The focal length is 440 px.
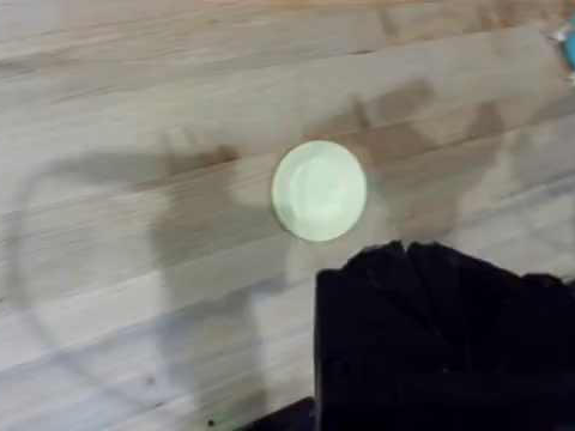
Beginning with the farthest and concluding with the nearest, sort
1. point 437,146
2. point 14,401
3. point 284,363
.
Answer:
point 437,146, point 284,363, point 14,401

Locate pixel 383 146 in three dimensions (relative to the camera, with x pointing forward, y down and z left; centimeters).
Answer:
(53.1, -8.4, -11.8)

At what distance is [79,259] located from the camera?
436 millimetres

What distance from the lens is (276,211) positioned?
49.3cm

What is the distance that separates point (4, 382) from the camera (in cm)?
41.8

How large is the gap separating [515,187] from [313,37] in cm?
34.5

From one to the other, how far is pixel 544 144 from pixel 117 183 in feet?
1.849

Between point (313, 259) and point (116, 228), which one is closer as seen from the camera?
point (116, 228)

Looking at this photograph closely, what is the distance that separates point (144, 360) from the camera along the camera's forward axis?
17.95 inches

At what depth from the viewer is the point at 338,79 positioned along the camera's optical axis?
51.0cm

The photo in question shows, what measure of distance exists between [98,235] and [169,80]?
6.77 inches

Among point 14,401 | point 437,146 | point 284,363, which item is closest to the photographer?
point 14,401

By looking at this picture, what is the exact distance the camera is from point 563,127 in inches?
24.28

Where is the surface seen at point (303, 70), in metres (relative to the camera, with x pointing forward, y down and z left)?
(0.498, -0.165, -0.019)

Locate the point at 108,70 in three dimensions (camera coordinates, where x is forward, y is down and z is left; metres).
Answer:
(0.439, -0.143, 0.176)

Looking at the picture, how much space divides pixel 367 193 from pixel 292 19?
216 mm

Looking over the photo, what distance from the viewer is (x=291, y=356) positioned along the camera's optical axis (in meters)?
0.505

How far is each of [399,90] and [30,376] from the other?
0.504 m

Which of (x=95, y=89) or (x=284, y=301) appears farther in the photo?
(x=284, y=301)

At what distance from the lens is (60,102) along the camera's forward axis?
42.8cm

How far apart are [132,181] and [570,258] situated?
2.020 ft

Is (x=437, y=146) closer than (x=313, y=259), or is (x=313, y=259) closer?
(x=313, y=259)

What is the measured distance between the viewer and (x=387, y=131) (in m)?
0.532
